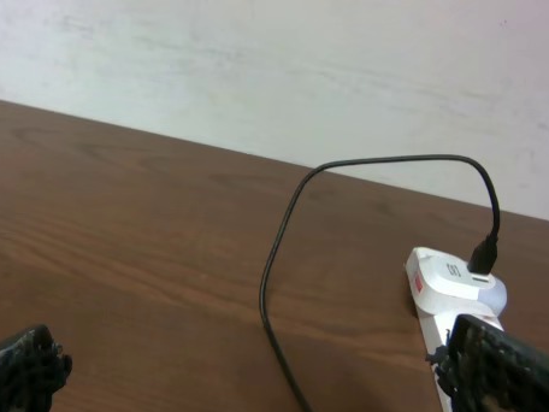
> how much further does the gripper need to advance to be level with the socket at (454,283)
About 8 inches.
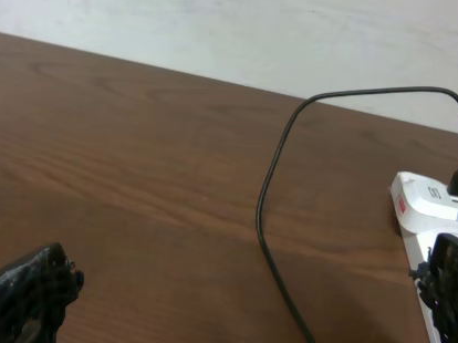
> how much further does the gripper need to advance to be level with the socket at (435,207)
About 8 inches.
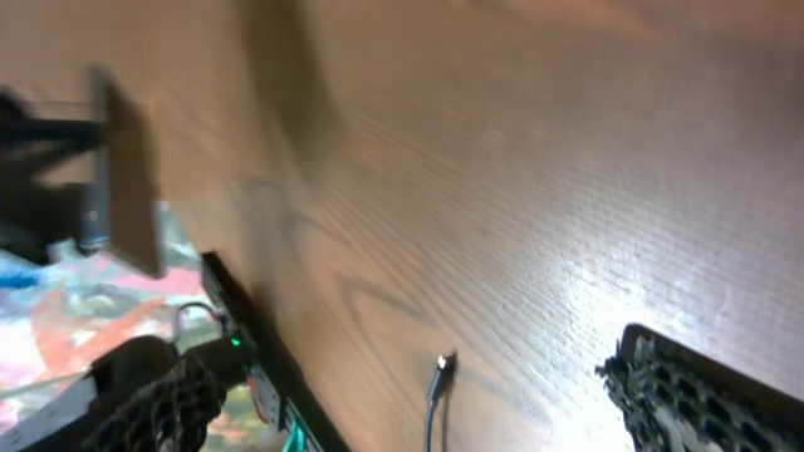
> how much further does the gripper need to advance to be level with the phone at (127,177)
About 10 inches.
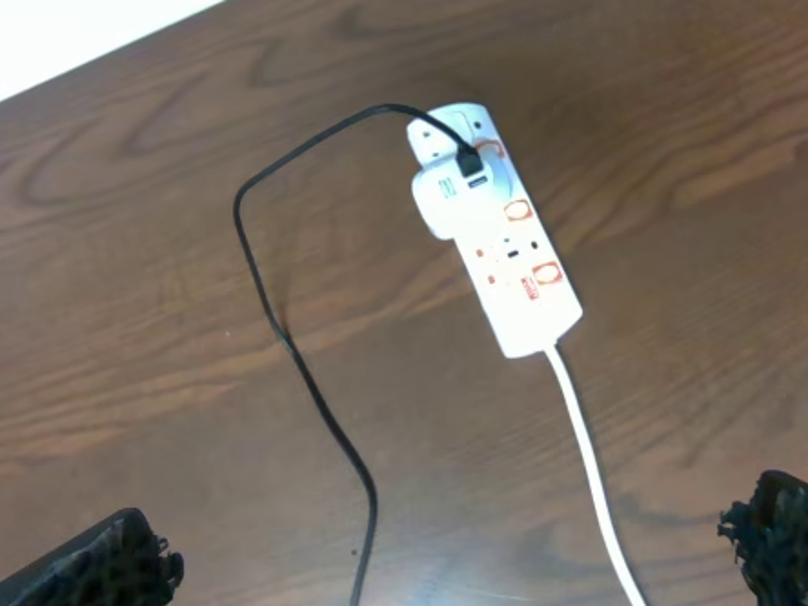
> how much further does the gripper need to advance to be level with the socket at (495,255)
About 14 inches.
